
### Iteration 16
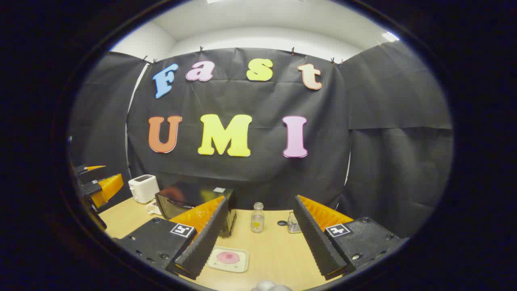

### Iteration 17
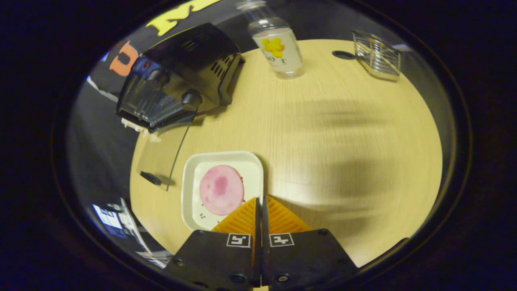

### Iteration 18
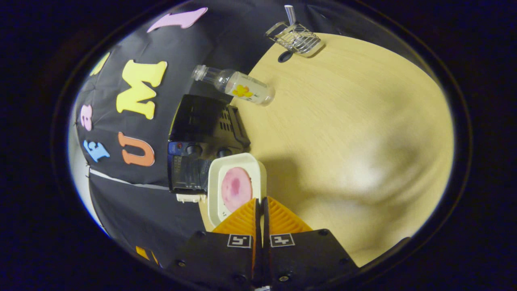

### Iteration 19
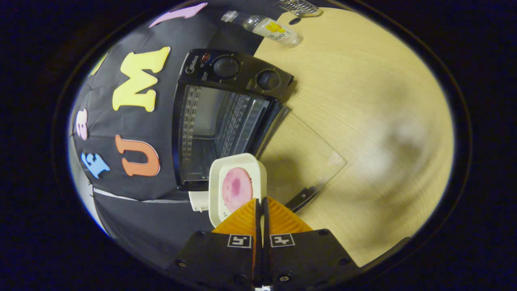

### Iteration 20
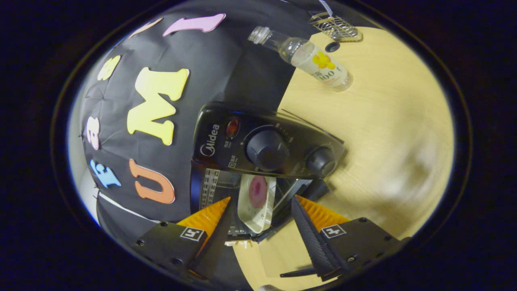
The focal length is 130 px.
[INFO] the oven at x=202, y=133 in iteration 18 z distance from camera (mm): 239
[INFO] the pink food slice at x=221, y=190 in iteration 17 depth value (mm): 156
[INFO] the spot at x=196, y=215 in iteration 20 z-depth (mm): 93
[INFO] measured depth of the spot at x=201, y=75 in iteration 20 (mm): 376
